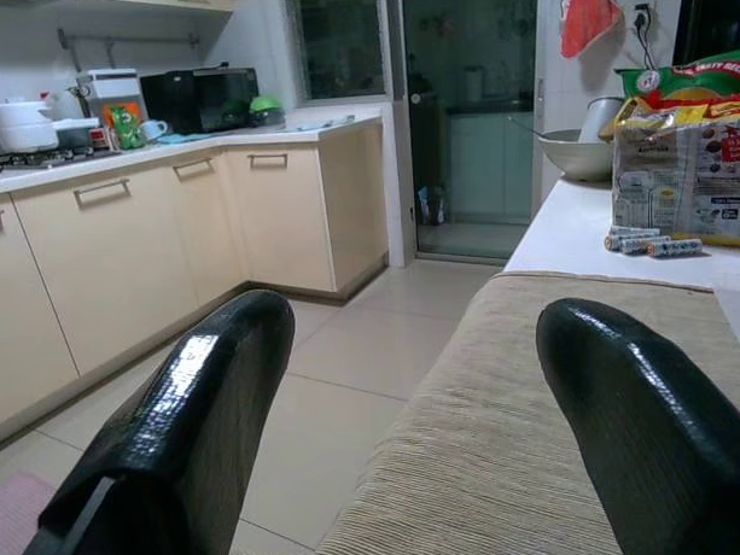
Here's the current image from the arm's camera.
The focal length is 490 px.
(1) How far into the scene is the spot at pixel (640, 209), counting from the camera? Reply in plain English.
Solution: Relative to the camera, the spot at pixel (640, 209) sits at a depth of 0.483 m.
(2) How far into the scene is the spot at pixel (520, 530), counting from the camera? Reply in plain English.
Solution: Relative to the camera, the spot at pixel (520, 530) sits at a depth of 0.195 m.
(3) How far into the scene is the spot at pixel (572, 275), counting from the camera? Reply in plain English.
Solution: Relative to the camera, the spot at pixel (572, 275) sits at a depth of 0.416 m.
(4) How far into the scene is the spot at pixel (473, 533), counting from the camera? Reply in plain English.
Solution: Relative to the camera, the spot at pixel (473, 533) sits at a depth of 0.196 m.
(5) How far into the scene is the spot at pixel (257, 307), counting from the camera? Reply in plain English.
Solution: Relative to the camera, the spot at pixel (257, 307) sits at a depth of 0.091 m.
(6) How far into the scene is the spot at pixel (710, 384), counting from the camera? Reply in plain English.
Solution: Relative to the camera, the spot at pixel (710, 384) sits at a depth of 0.067 m.
